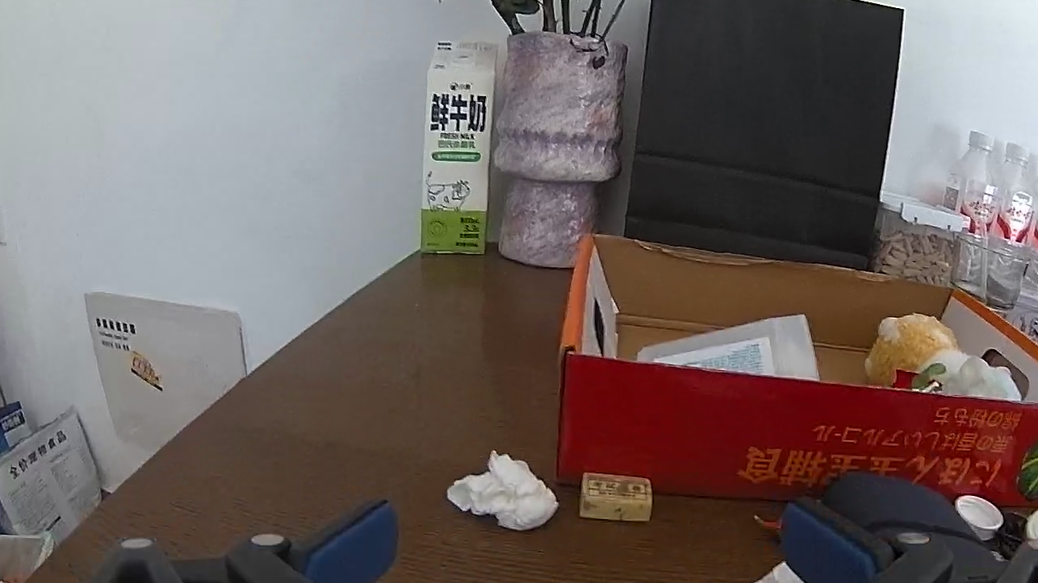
Would a sleeve tailored to the milk carton at pixel [458, 89] be too loose on the tissue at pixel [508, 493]?
=> Yes
From the camera's view, a person staring at the tissue hears 'look at the plush toy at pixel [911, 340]'. Which way do they turn, right or left?
=> Right
If crop_x is updated from the plush toy's center x to the tissue's center x, does the crop move toward the left or right?
=> Left
If a horizontal line sweeps up the photo from its bottom edge, which would it touch first, the tissue or the plush toy?
=> The tissue
Should a claim that the milk carton at pixel [458, 89] takes up more space than the tissue be corrected?
=> No
Assuming identical actual sizes, which would cover fewer pixels: the plush toy or the tissue?
=> The plush toy
